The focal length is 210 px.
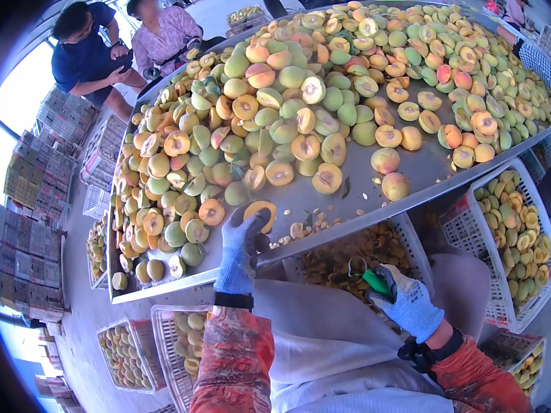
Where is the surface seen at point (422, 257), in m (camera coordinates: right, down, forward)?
(0.370, 0.129, 0.433)

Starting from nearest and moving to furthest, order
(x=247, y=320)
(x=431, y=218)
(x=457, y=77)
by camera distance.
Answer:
(x=247, y=320) → (x=457, y=77) → (x=431, y=218)

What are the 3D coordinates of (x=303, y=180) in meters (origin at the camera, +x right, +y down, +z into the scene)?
(0.060, -0.056, 0.459)

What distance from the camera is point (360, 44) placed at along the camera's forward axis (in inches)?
18.00

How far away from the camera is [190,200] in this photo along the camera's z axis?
1.733 feet

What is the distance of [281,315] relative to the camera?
39.2cm

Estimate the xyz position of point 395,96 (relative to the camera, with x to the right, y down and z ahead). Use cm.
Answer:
(30.1, -29.2, 42.8)

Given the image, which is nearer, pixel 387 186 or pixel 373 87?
pixel 387 186

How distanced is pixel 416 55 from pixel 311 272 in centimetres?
77.6

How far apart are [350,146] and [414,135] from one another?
0.155 m

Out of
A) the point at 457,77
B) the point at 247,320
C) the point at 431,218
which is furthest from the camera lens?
the point at 431,218

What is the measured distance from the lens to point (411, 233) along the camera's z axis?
0.458 meters

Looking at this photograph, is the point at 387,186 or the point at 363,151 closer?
the point at 387,186

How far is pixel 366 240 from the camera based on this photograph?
575 mm

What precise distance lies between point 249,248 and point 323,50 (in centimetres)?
53.8

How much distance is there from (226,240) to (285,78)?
370 millimetres

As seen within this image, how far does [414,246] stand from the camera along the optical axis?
45.9cm

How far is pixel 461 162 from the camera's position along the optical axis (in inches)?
13.15

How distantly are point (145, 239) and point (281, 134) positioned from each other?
497mm

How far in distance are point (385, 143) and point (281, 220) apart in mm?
283

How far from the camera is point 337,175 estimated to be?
1.345 ft

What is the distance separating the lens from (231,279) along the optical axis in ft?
0.965
